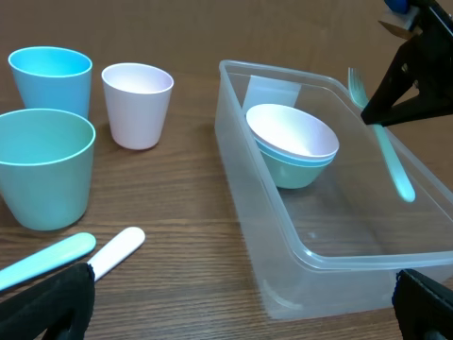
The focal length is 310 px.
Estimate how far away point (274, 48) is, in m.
0.614
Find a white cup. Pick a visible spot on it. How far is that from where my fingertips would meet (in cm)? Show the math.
Where the fingertips would meet: at (243, 279), depth ≈ 9.5 cm
White cup: at (137, 84), depth ≈ 37.1 cm
Forward = object depth - fingertip depth = 37.1 - 9.5 = 27.6 cm
Right of the fingertips ≈ -13.2 cm
Down from the fingertips ≈ -13.9 cm
Total distance = √(forward² + right² + down²) = √(27.6² + (-13.2)² + (-13.9)²) = 33.6 cm
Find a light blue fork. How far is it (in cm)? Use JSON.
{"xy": [401, 180], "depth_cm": 30.1}
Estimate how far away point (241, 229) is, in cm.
31.8
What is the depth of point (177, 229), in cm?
29.9
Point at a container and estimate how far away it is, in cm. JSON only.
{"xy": [336, 232], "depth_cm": 35.1}
